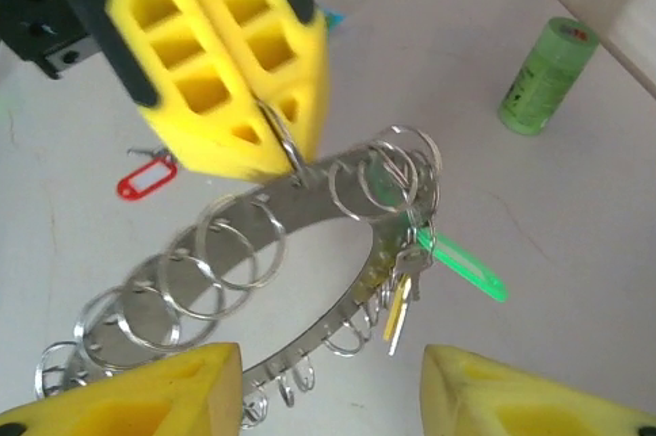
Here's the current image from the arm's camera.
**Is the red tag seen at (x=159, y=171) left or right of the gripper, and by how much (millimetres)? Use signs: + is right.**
-134

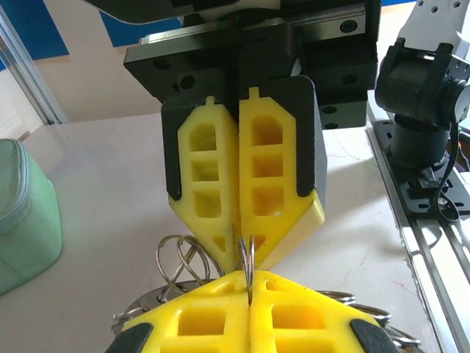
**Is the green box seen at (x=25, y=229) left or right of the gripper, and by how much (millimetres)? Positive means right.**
-247

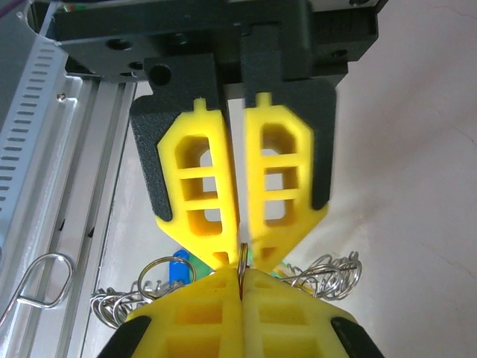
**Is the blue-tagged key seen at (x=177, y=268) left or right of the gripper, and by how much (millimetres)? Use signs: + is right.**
-57

